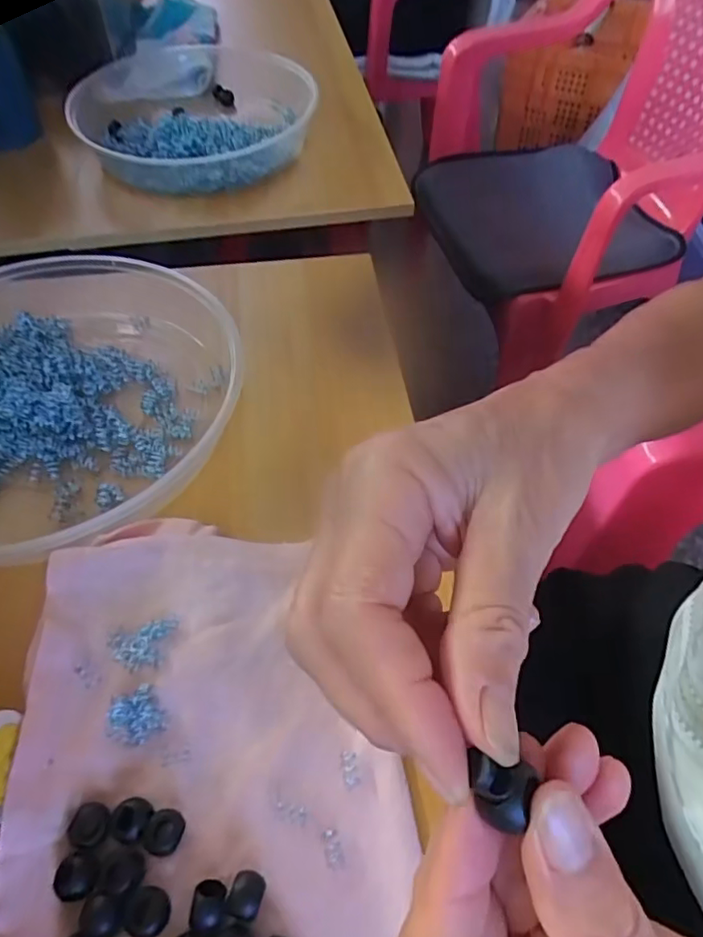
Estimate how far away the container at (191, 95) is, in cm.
54.2
